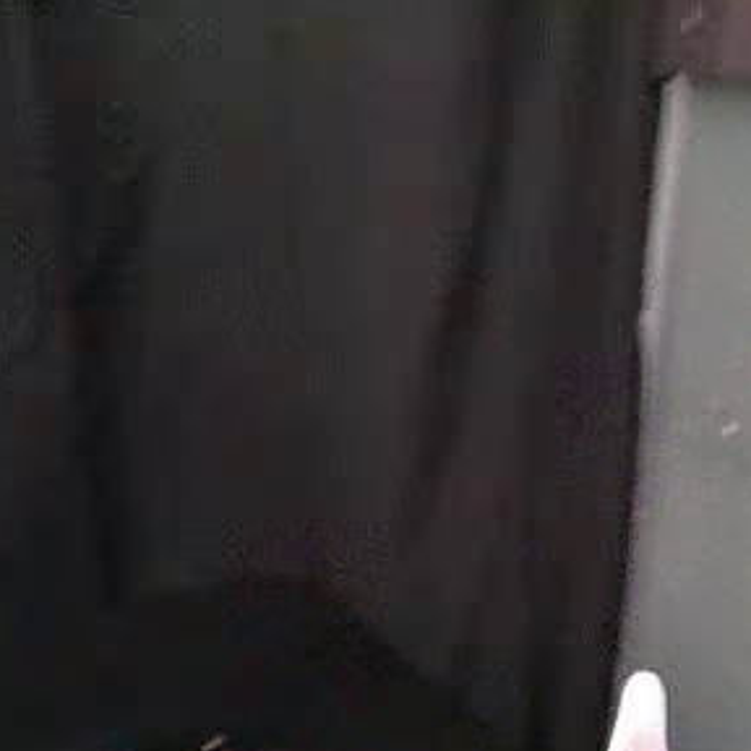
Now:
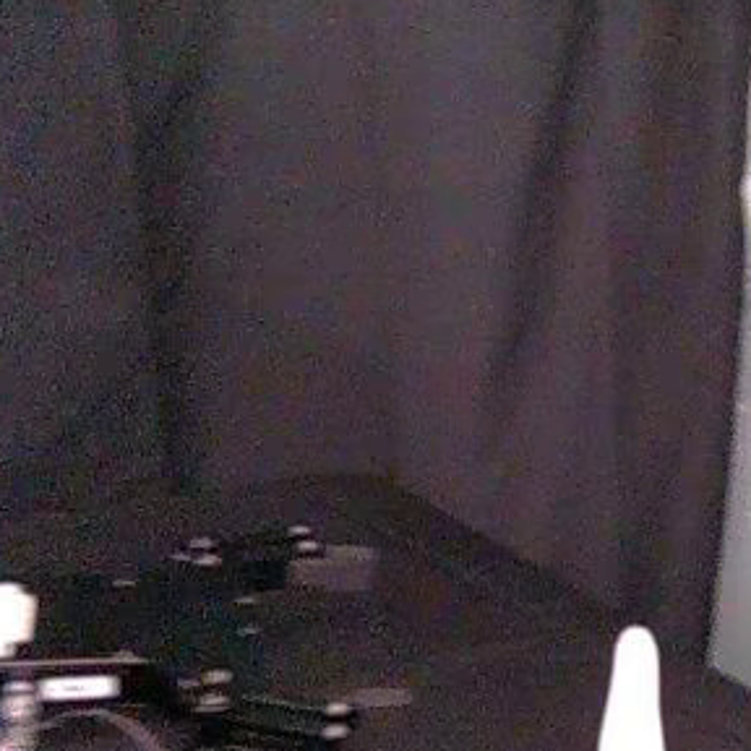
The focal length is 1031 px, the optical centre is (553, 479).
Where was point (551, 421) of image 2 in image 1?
[464, 528]
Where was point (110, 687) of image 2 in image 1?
out of view
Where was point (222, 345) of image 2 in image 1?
[153, 474]
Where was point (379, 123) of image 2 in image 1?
[301, 272]
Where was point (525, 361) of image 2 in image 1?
[439, 475]
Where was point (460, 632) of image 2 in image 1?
out of view
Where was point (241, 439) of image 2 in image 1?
[171, 555]
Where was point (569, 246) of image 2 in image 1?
[480, 374]
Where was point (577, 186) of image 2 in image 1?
[487, 321]
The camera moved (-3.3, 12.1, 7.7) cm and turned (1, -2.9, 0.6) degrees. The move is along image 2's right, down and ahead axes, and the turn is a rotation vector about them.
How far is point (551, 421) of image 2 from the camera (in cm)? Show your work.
Match in image 1: (464, 528)
Lens distortion: small
Corrected for the turn = (464, 528) rotated by (-1, 2.9, -0.6) degrees = (517, 547)
Parallax in y = 547 − 421 = 126 px
Pixels from centre = 547 − 479 = 68 px
Depth = (focal length × move down − pixels from centre × move ahead) / parallax = (1031 × 12.1 − 68 × 7.7) / 126 = (12475.1 − 523.6) / 126 = 11951.5 / 126 = 94.9 cm
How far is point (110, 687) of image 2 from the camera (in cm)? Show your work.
Match in image 1: out of view, so can't triangulate
Estimated depth ≈ 35.5 cm
